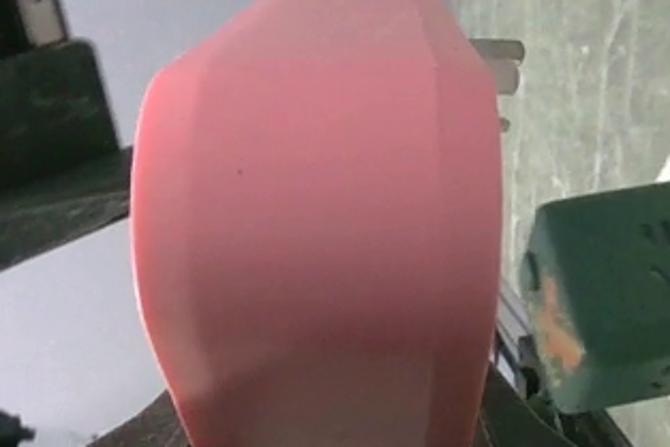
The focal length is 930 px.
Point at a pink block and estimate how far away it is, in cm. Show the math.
Position in the image: (315, 199)
Endpoints: (144, 318), (493, 318)
Size in the image = 493 − 144 = 349 px
Actual size ≈ 3.3 cm
Depth = focal length × actual size / size in the image = 930 × 3.3 / 349 = 8.8 cm
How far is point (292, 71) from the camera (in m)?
0.086
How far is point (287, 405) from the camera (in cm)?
9.6
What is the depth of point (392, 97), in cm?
8.5
